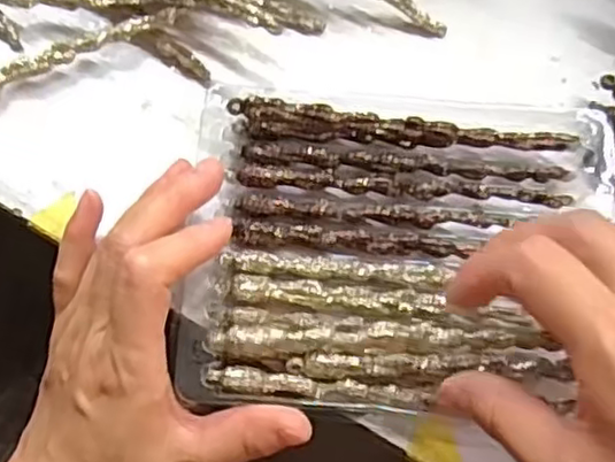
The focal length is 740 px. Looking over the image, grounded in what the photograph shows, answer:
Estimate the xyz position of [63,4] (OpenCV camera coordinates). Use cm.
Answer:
(-11.7, -10.9, 33.9)

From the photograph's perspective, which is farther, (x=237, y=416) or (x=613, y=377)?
(x=237, y=416)

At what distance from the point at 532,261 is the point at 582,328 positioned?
2.5cm

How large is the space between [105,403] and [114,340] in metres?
0.026

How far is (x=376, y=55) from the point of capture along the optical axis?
368 millimetres

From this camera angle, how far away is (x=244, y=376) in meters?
0.304

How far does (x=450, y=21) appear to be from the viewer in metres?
0.381

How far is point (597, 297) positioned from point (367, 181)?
0.121m

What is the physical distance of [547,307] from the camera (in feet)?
0.800

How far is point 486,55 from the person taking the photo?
37.8 centimetres

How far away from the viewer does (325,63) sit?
0.361 metres

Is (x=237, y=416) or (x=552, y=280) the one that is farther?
(x=237, y=416)

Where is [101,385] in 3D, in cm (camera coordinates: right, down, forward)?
(-8.1, 6.0, 28.5)

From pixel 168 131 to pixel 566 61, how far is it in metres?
0.203

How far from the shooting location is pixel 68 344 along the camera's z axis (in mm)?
303

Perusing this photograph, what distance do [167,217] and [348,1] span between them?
6.12 inches

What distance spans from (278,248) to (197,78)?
0.096 m

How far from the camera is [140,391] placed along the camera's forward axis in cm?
28.6

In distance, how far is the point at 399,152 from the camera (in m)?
0.348

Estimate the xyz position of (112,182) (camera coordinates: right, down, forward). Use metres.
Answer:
(-0.092, -0.023, 0.338)
